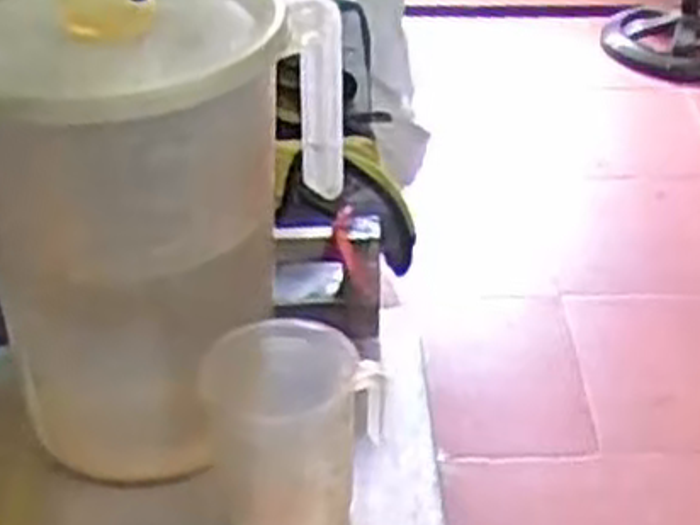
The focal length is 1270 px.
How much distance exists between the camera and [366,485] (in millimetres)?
696

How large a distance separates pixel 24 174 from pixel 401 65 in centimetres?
154.5

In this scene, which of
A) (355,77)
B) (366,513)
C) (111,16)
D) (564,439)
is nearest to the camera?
(111,16)

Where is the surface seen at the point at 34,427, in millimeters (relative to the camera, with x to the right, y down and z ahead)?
(-172, 90, 712)

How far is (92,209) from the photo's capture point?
619 millimetres

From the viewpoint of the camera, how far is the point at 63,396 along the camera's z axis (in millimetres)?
694

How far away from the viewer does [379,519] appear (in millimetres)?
680

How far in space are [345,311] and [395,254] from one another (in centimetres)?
10.0

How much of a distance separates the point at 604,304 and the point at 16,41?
152.6cm

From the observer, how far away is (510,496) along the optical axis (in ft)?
5.826

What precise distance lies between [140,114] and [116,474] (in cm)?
23.0

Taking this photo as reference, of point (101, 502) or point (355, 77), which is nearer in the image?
point (101, 502)

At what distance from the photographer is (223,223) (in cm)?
63.4

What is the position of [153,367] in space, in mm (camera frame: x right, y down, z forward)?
(-104, 56, 688)

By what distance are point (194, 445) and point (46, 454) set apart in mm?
80

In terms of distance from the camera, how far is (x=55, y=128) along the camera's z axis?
58.3 centimetres

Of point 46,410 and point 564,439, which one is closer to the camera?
point 46,410

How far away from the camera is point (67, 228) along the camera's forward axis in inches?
24.68

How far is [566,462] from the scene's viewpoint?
185.2cm

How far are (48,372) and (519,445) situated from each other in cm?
130.5

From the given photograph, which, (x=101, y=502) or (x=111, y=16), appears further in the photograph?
(x=101, y=502)

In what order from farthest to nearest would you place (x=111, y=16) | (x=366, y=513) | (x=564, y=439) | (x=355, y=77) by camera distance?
(x=564, y=439) → (x=355, y=77) → (x=366, y=513) → (x=111, y=16)

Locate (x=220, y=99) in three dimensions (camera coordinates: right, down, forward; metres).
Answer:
(-0.061, -0.077, 0.603)
